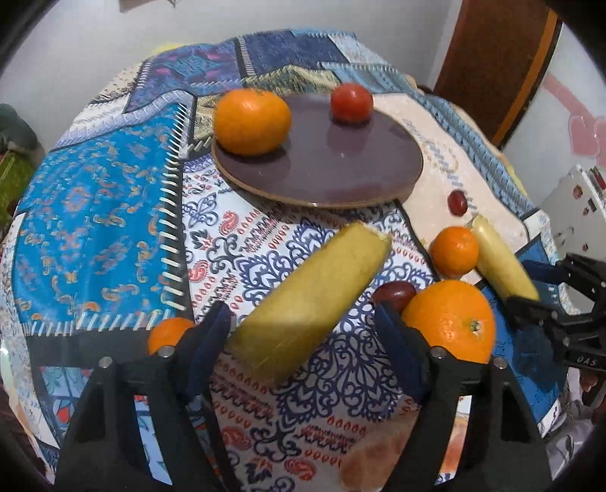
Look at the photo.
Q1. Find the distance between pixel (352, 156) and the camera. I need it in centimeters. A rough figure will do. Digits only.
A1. 20

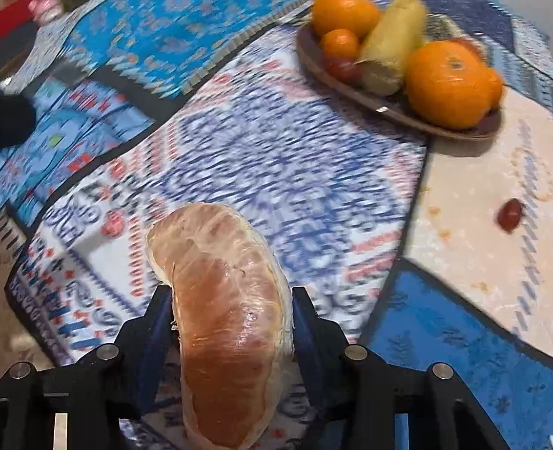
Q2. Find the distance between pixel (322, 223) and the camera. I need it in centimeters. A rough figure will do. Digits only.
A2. 15

